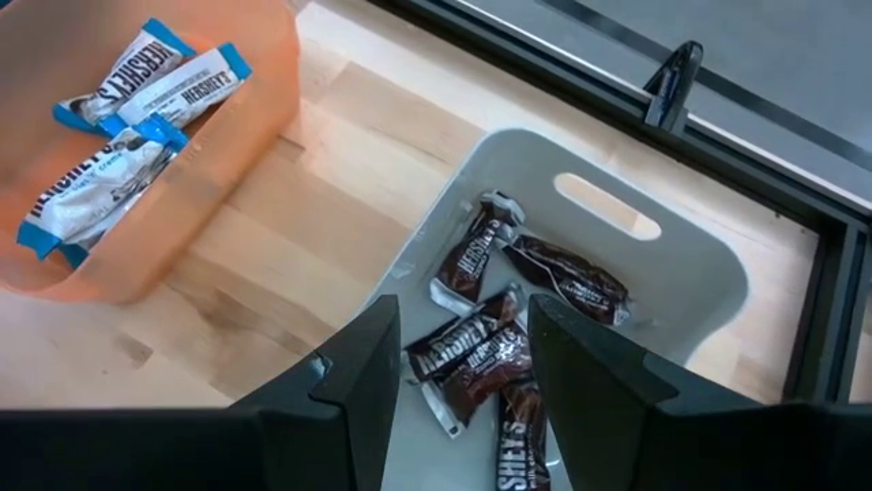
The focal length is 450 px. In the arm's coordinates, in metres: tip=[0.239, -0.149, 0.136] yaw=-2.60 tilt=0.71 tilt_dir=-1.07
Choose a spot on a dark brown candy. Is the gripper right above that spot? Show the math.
Dark brown candy: at (552, 266)
Where the gripper would land: (444, 363)
Offset right in the image ≈ 0.060 m
Offset up in the image ≈ 0.053 m
Image right, in the arm's axes = (cos(yaw), sin(yaw)) = (cos(-2.60), sin(-2.60)) = (-0.857, -0.516)
Image up, in the arm's axes = (-sin(yaw), cos(yaw)) = (0.516, -0.857)
Move = offset right × image right + offset up × image up = 0.060 × (-0.857, -0.516) + 0.053 × (0.516, -0.857) = (-0.024, -0.076) m
New position = tip + move = (0.239, -0.149) + (-0.024, -0.076) = (0.215, -0.225) m
Length of the move = √((-0.024)² + (-0.076)²) = 0.080 m
Lined up (within 0.02 m)? 0.080 ≥ 0.02, so no
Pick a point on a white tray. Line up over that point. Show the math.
White tray: at (679, 270)
Where the gripper would land: (444, 363)
Offset right in the image ≈ 0.114 m
Offset up in the image ≈ 0.042 m
Image right, in the arm's axes = (cos(yaw), sin(yaw)) = (cos(-2.60), sin(-2.60)) = (-0.857, -0.516)
Image up, in the arm's axes = (-sin(yaw), cos(yaw)) = (0.516, -0.857)
Move = offset right × image right + offset up × image up = 0.114 × (-0.857, -0.516) + 0.042 × (0.516, -0.857) = (-0.076, -0.095) m
New position = tip + move = (0.239, -0.149) + (-0.076, -0.095) = (0.163, -0.244) m
Length of the move = √((-0.076)² + (-0.095)²) = 0.122 m
Lined up before moving (within 0.02 m)? 0.122 ≥ 0.02, so no
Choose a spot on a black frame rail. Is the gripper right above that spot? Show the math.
Black frame rail: at (706, 150)
Where the gripper would land: (444, 363)
Offset right in the image ≈ 0.171 m
Offset up in the image ≈ 0.135 m
Image right, in the arm's axes = (cos(yaw), sin(yaw)) = (cos(-2.60), sin(-2.60)) = (-0.857, -0.516)
Image up, in the arm's axes = (-sin(yaw), cos(yaw)) = (0.516, -0.857)
Move = offset right × image right + offset up × image up = 0.171 × (-0.857, -0.516) + 0.135 × (0.516, -0.857) = (-0.077, -0.204) m
New position = tip + move = (0.239, -0.149) + (-0.077, -0.204) = (0.162, -0.353) m
Length of the move = √((-0.077)² + (-0.204)²) = 0.218 m
Lined up (within 0.02 m)? 0.218 ≥ 0.02, so no
